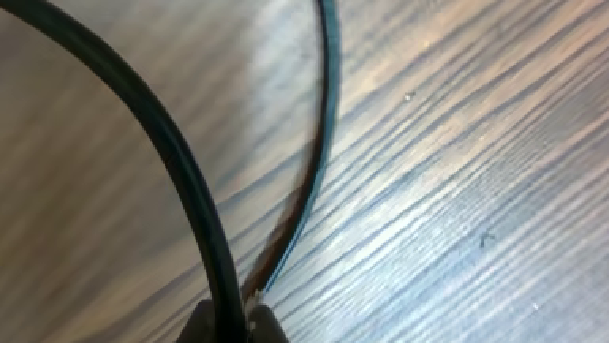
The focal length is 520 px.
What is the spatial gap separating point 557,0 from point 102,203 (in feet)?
0.54

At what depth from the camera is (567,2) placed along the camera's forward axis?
0.589 feet

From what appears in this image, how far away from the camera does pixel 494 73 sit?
0.18m

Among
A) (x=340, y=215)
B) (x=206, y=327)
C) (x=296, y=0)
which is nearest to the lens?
(x=206, y=327)

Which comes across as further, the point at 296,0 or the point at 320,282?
the point at 320,282

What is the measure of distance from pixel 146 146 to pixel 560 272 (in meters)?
0.16

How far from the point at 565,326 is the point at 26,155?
0.689 feet

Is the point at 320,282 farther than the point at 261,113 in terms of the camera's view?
Yes

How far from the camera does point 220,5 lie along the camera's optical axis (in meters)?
0.15

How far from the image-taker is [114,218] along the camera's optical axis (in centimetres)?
16.4

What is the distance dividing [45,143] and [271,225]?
3.10 inches

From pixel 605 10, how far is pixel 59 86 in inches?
7.15

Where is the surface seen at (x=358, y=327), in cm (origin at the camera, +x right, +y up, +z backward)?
(1.9, -5.8, -19.6)

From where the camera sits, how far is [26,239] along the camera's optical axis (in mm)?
159

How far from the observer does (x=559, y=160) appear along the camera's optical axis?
196 mm

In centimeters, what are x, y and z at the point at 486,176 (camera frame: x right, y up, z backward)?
(6.3, -0.1, -19.1)

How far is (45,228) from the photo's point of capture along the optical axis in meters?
0.16

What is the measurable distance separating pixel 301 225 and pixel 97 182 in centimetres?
7.0

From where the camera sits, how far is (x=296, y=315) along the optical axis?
7.44 inches

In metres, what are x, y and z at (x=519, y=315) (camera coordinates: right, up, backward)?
(0.082, -0.055, -0.211)

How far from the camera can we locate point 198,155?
0.17m

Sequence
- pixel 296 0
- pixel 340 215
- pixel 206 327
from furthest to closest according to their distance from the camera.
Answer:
1. pixel 340 215
2. pixel 296 0
3. pixel 206 327

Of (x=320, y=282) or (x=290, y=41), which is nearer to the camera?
(x=290, y=41)
